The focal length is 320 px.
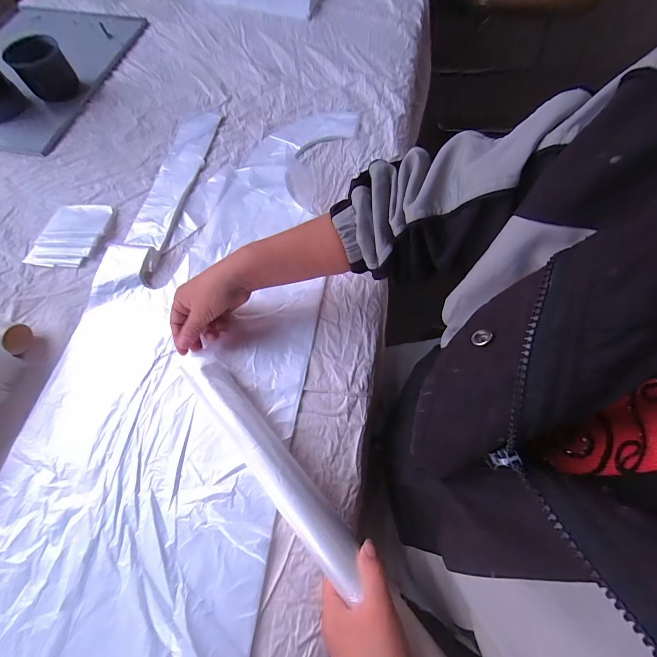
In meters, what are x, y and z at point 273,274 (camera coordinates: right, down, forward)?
(-0.062, -0.061, 0.357)

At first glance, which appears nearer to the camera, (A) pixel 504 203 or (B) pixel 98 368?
(A) pixel 504 203

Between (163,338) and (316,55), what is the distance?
0.634 meters

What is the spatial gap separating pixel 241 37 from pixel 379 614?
3.158 feet

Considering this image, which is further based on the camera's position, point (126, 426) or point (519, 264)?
point (126, 426)

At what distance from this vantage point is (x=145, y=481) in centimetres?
34.2

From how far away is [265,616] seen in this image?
0.984 feet

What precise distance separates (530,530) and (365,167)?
51.0 centimetres

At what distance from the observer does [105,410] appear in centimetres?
37.6

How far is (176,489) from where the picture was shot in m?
0.340

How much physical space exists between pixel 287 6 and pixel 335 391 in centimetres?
83.3

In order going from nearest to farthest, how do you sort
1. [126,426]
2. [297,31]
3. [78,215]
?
[126,426]
[78,215]
[297,31]

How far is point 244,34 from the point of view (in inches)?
26.85

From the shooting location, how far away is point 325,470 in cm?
35.1

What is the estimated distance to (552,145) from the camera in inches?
8.21

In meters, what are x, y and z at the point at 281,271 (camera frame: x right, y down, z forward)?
(-0.053, -0.064, 0.358)

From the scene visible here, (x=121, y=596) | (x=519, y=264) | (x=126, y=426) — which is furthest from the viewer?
(x=126, y=426)

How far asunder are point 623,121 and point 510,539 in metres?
0.232

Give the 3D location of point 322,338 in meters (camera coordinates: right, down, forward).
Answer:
(-0.007, 0.013, 0.409)

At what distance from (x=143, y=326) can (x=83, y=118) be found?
47.3 centimetres

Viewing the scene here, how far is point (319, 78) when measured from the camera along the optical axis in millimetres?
610

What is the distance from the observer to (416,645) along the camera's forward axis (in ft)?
0.854

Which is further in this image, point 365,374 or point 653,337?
point 365,374
